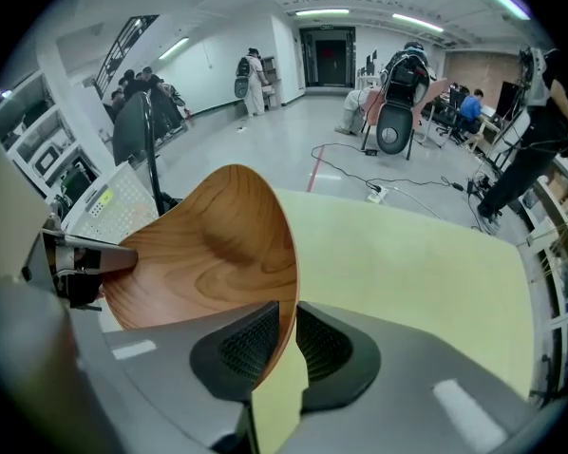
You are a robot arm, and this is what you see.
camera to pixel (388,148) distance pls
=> Approx. 999 millimetres
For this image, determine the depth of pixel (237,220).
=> Approx. 175 millimetres
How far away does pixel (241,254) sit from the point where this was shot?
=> Approx. 172 millimetres
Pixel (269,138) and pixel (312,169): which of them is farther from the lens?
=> Pixel (269,138)
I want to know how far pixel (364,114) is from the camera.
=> Approx. 1257 millimetres
